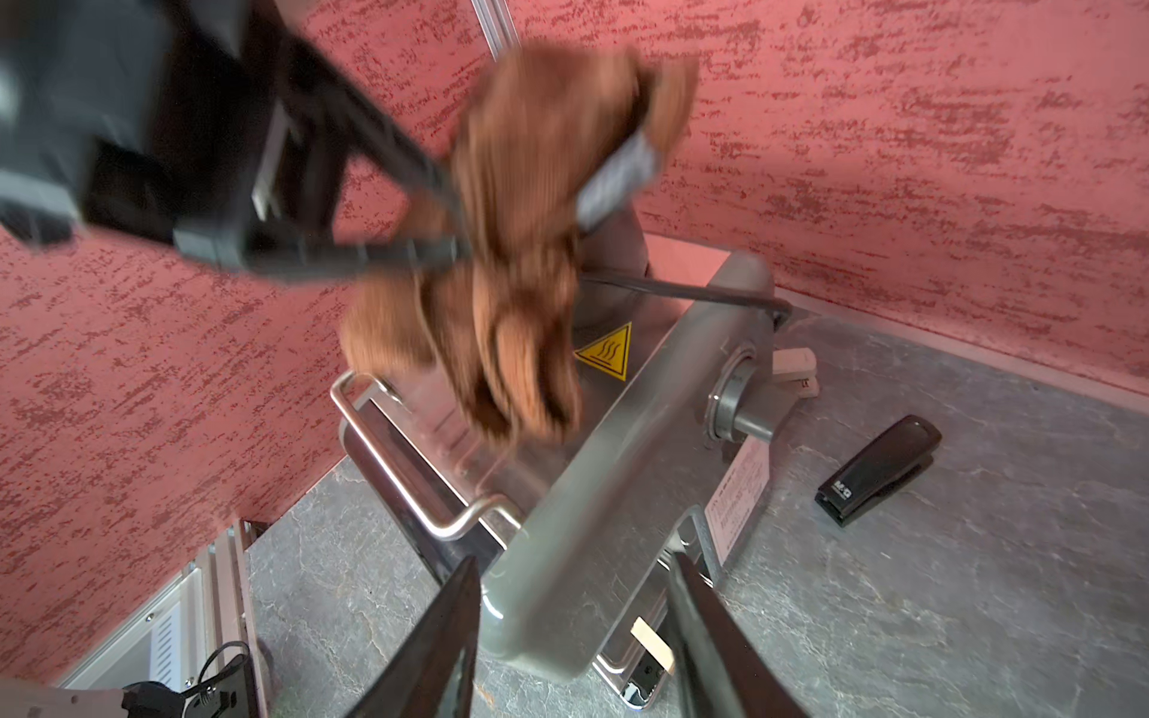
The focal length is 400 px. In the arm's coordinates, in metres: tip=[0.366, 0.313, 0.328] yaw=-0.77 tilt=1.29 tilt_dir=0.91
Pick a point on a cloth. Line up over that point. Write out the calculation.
Cloth: pixel (522, 279)
Going straight down, the gripper lands: below the image
Gap right in the image ≈ -0.008 m
Gap up in the image ≈ 0.084 m
Image right, in the arm's axes = (cos(yaw), sin(yaw)) = (cos(-0.77), sin(-0.77)) = (0.718, -0.696)
Image up, in the arm's axes = (-sin(yaw), cos(yaw)) = (0.696, 0.718)
Move = gap right × image right + gap up × image up = -0.008 × (0.718, -0.696) + 0.084 × (0.696, 0.718) = (0.053, 0.066) m
New position = tip + move = (0.366, 0.313) + (0.053, 0.066) = (0.419, 0.379) m
Distance to move = √(0.053² + 0.066²) = 0.085 m
Lined up before the move (within 0.02 m)? 0.085 ≥ 0.02, so no
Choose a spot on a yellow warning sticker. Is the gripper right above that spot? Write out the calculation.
Yellow warning sticker: pixel (604, 350)
Going straight down, the gripper lands: below the image
Gap right in the image ≈ 0.004 m
Gap up in the image ≈ 0.105 m
Image right, in the arm's axes = (cos(yaw), sin(yaw)) = (cos(-0.77), sin(-0.77)) = (0.718, -0.696)
Image up, in the arm's axes = (-sin(yaw), cos(yaw)) = (0.696, 0.718)
Move = gap right × image right + gap up × image up = 0.004 × (0.718, -0.696) + 0.105 × (0.696, 0.718) = (0.076, 0.073) m
New position = tip + move = (0.366, 0.313) + (0.076, 0.073) = (0.442, 0.386) m
Distance to move = √(0.076² + 0.073²) = 0.105 m
Lined up (within 0.02 m)? 0.105 ≥ 0.02, so no
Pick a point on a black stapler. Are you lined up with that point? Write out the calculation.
Black stapler: pixel (879, 469)
Going straight down, the gripper lands: below the image
Gap right in the image ≈ 0.171 m
Gap up in the image ≈ 0.147 m
Image right, in the arm's axes = (cos(yaw), sin(yaw)) = (cos(-0.77), sin(-0.77)) = (0.718, -0.696)
Image up, in the arm's axes = (-sin(yaw), cos(yaw)) = (0.696, 0.718)
Move = gap right × image right + gap up × image up = 0.171 × (0.718, -0.696) + 0.147 × (0.696, 0.718) = (0.225, -0.013) m
New position = tip + move = (0.366, 0.313) + (0.225, -0.013) = (0.591, 0.300) m
Distance to move = √(0.225² + (-0.013)²) = 0.225 m
Lined up (within 0.02 m)? 0.225 ≥ 0.02, so no
